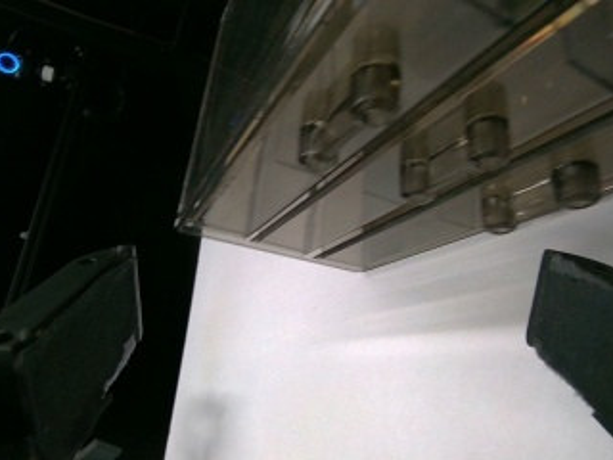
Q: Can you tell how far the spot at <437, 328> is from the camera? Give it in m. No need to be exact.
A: 0.17 m from the camera.
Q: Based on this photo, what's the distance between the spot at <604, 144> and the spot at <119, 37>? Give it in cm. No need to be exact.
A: Roughly 135 cm in a straight line.
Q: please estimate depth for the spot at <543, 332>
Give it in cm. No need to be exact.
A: About 8 cm from the camera.
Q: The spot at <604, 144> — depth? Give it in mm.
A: Close to 105 mm.
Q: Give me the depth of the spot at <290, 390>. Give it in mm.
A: Somewhere near 284 mm.
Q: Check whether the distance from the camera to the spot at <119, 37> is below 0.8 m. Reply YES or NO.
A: NO.
